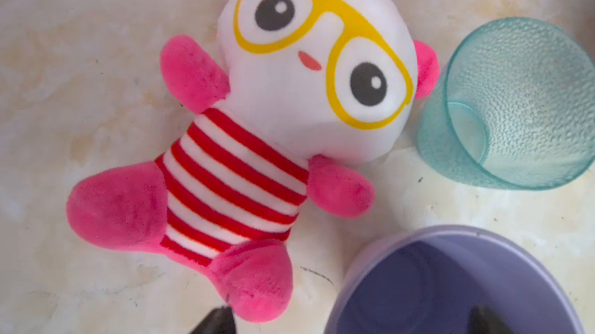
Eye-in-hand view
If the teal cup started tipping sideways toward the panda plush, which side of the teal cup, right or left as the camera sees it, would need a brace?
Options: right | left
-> left
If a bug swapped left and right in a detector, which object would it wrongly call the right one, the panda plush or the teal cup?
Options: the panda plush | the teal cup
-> the panda plush
